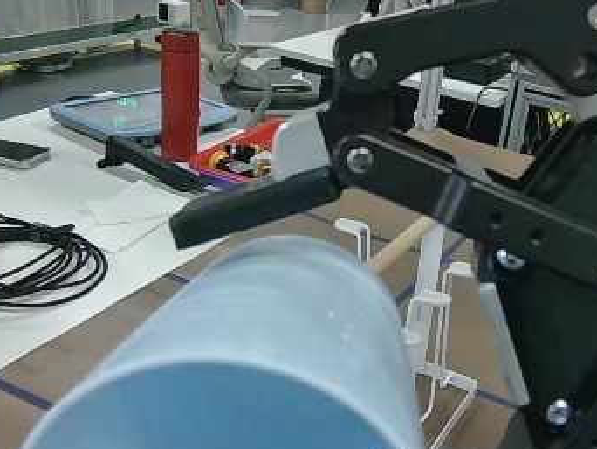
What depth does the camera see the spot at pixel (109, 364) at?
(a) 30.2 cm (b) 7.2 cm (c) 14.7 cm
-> c
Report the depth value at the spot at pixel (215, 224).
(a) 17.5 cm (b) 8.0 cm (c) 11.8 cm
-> a
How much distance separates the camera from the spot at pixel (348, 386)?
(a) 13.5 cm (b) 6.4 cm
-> a
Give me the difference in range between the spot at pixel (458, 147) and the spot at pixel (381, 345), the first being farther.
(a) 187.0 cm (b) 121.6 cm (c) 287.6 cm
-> b
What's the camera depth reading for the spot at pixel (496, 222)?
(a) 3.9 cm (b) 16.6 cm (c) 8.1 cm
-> b
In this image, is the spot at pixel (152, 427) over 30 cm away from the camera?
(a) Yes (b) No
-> b
